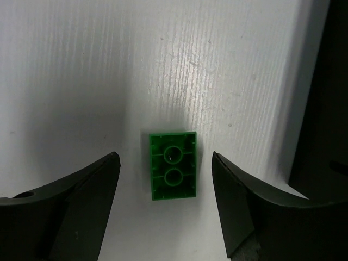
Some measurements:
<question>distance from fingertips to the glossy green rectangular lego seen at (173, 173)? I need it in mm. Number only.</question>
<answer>13</answer>
